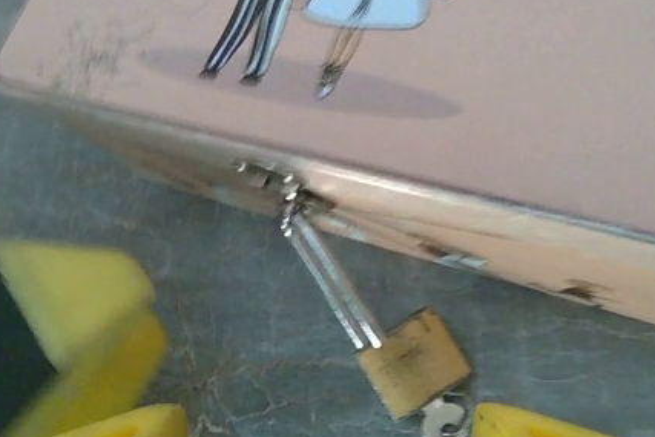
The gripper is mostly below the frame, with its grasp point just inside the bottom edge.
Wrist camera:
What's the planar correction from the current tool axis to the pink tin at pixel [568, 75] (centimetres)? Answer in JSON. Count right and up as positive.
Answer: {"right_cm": 5.4, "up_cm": 4.0}
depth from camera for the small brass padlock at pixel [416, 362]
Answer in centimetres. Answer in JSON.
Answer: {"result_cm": 19.3}
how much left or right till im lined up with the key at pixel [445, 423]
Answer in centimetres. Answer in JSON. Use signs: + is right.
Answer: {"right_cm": 3.8}
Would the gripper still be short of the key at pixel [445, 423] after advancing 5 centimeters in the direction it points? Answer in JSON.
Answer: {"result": true}
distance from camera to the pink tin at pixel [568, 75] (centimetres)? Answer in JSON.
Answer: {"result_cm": 13.6}
